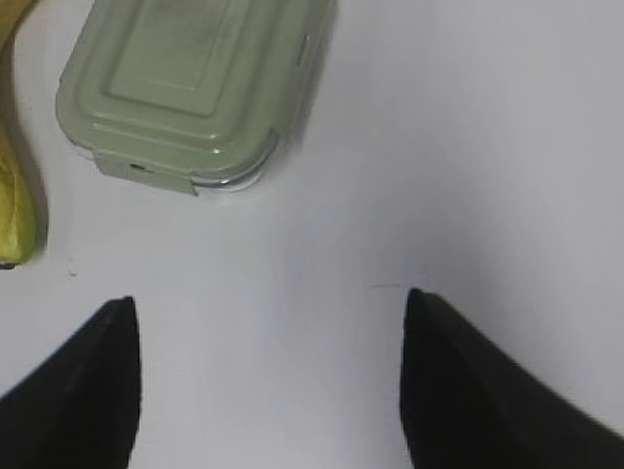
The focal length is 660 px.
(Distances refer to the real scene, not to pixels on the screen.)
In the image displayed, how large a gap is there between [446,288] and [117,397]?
226 millimetres

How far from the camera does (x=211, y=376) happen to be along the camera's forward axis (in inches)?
12.05

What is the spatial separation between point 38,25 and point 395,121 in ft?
0.695

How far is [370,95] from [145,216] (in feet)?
0.428

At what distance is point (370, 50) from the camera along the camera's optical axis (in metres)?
0.350

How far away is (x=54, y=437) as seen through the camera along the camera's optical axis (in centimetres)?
7.8

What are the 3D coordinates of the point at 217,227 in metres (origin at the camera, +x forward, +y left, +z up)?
(0.327, 0.047, 0.004)

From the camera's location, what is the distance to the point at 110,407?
0.100 metres

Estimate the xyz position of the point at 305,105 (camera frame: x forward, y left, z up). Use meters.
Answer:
(0.343, 0.004, 0.067)

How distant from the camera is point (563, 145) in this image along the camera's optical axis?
0.326m

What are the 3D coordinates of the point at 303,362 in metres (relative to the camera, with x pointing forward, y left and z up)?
(0.305, 0.004, -0.058)

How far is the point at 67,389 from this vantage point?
8.6cm

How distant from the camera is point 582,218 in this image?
31.4 cm

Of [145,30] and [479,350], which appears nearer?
[479,350]

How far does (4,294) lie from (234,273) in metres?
0.116

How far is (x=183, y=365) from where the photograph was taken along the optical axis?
0.309 m

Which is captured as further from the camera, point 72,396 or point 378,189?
point 378,189

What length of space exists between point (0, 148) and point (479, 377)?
0.292m

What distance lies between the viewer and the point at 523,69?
0.339 m

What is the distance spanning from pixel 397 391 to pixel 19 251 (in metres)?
0.185
